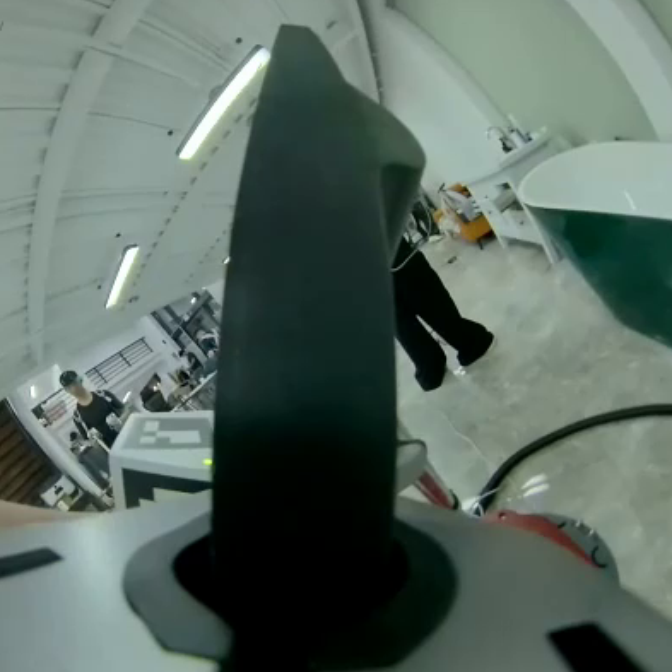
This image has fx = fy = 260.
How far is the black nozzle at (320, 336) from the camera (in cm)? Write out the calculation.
Actual size ≈ 5.4 cm
Edges: (222, 328), (393, 343)
Size in pixels = √((393 − 222)² + (343 − 328)²) = 172 px
Depth = focal length × actual size ÷ size in pixels = 260 × 5.4 ÷ 172 = 8.2 cm
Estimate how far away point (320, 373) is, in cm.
7.8
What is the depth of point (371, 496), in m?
0.076
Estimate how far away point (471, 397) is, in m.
1.128
